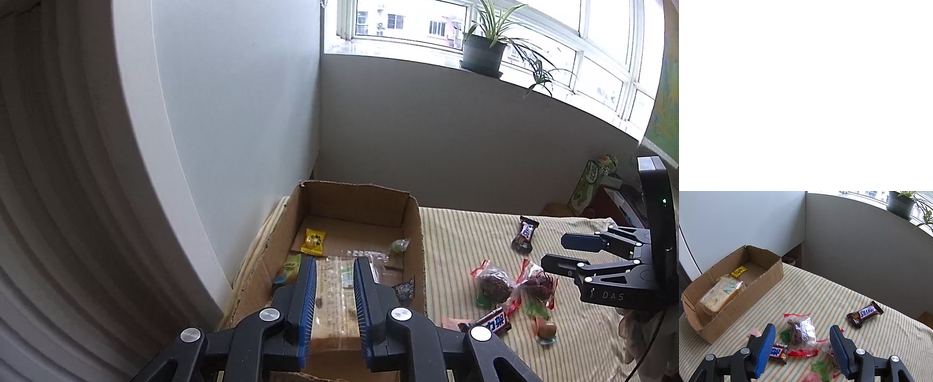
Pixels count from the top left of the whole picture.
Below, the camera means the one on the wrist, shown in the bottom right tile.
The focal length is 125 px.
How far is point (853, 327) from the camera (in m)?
0.240
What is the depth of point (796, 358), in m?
0.205
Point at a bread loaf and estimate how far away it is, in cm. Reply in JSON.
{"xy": [722, 294], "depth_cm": 24.5}
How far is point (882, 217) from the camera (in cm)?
40.9
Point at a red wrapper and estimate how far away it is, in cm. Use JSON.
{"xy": [802, 352], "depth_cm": 20.0}
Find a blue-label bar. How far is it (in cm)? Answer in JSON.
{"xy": [777, 352], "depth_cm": 19.2}
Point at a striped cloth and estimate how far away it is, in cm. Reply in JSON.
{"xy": [891, 349], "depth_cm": 19.7}
